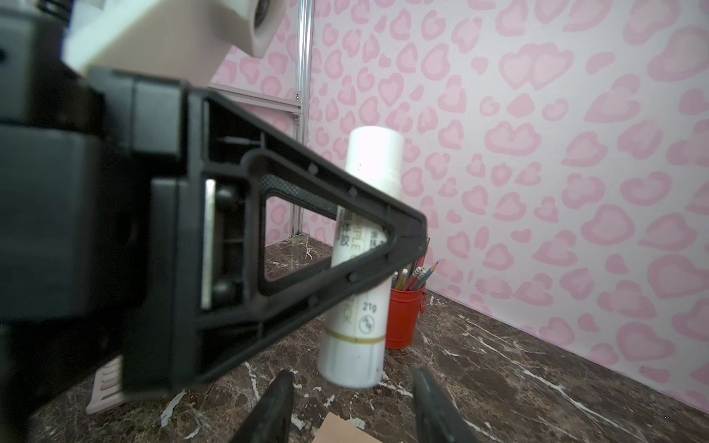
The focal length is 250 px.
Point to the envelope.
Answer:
(345, 429)

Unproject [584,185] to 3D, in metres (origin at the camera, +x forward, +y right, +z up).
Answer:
(0.476, 0.444, 0.067)

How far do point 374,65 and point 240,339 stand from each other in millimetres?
745

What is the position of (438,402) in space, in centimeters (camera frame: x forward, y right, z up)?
(7.3, 2.5, -4.9)

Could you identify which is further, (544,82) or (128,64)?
(544,82)

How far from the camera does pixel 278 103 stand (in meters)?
0.728

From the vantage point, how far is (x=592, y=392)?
0.415m

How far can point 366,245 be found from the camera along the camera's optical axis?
3.62 inches

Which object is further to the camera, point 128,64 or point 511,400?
point 511,400

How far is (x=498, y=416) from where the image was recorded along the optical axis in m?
0.360

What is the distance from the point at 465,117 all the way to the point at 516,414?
53.1 centimetres

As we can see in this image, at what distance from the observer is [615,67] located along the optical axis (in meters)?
0.430

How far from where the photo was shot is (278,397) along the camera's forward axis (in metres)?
0.075

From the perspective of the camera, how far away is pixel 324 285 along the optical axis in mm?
75

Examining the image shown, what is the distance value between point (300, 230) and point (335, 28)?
60.9 centimetres

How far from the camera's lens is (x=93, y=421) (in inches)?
11.59

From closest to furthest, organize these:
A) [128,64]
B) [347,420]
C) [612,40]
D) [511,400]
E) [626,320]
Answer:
1. [128,64]
2. [347,420]
3. [511,400]
4. [612,40]
5. [626,320]

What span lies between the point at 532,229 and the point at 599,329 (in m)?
0.218
